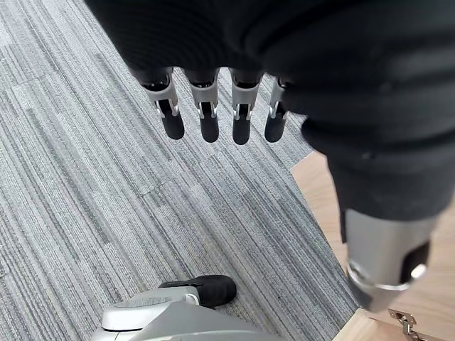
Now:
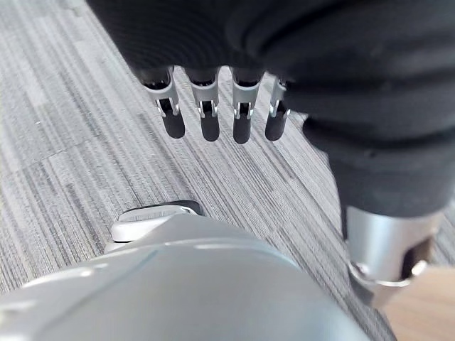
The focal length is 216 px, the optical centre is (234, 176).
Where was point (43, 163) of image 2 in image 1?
[7, 91]
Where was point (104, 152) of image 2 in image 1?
[62, 83]
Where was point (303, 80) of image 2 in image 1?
on the gripper
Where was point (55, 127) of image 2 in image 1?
[18, 63]
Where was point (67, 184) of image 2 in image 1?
[27, 108]
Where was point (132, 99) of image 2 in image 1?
[89, 42]
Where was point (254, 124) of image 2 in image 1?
hidden
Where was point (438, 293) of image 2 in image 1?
hidden
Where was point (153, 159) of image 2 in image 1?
[108, 91]
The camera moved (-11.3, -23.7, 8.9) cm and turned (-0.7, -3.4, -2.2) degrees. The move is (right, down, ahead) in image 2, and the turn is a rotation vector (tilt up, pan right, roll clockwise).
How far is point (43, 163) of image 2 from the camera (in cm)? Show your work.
Same point in image 1: (7, 91)
Lens distortion: small
Corrected for the turn = (7, 91) rotated by (0.7, 3.4, 2.2) degrees = (35, 85)
Disparity in y = 85 − 163 = -78 px
Pixels from centre = 85 − 176 = -91 px
Depth = (focal length × move down − pixels from centre × move ahead) ÷ disparity = (216 × (-23.7) − (-91) × 8.9) ÷ (-78) = (-5119.2 − (-809.9)) ÷ (-78) = -4309.3 ÷ (-78) = 55.2 cm
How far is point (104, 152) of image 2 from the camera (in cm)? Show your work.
Same point in image 1: (62, 83)
Lens distortion: small
Corrected for the turn = (62, 83) rotated by (0.7, 3.4, 2.2) degrees = (85, 78)
Disparity in y = 78 − 152 = -74 px
Pixels from centre = 78 − 176 = -98 px
Depth = (focal length × move down − pixels from centre × move ahead) ÷ disparity = (216 × (-23.7) − (-98) × 8.9) ÷ (-74) = (-5119.2 − (-872.2)) ÷ (-74) = -4247 ÷ (-74) = 57.4 cm
